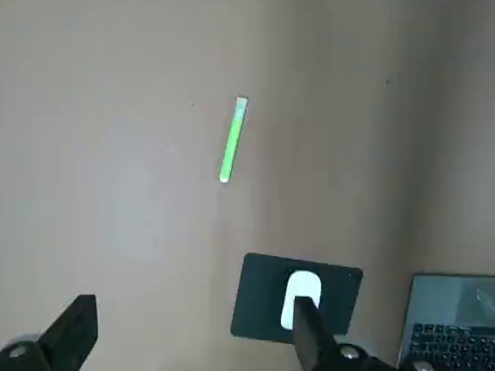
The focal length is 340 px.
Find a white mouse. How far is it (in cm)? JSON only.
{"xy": [304, 284], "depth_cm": 57.5}
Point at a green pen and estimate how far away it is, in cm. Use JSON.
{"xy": [236, 124], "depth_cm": 52.9}
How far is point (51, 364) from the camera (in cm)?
10.4
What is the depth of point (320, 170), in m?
0.549
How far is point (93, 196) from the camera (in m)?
0.562
